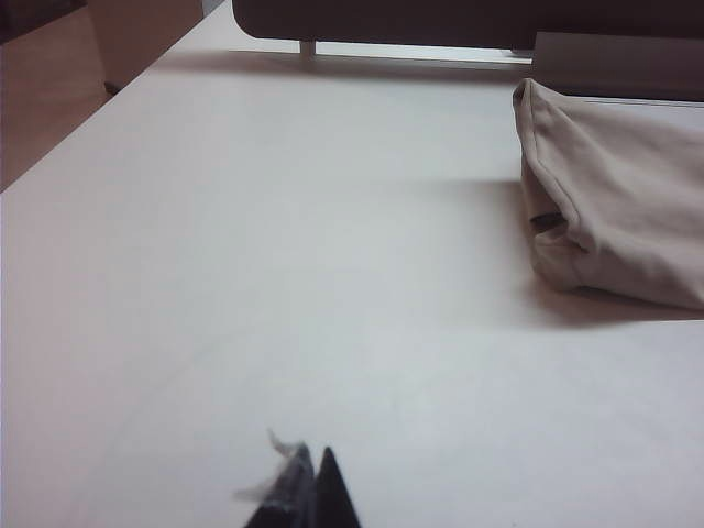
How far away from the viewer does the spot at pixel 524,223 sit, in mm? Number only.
388
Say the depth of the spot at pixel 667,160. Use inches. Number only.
16.0
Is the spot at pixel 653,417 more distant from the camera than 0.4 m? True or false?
False.
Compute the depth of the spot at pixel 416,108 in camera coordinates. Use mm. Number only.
581
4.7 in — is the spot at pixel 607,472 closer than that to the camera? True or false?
False.
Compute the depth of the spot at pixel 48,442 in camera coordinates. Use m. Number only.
0.230
